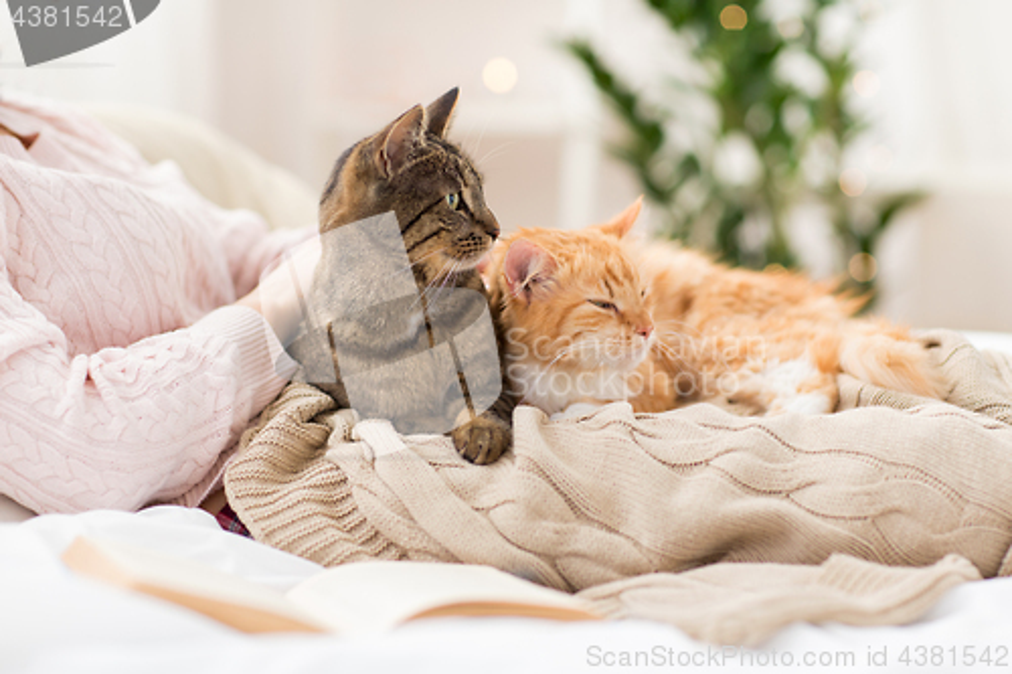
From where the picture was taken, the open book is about 47.3 cm away.
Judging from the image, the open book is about 25.5 cm long.
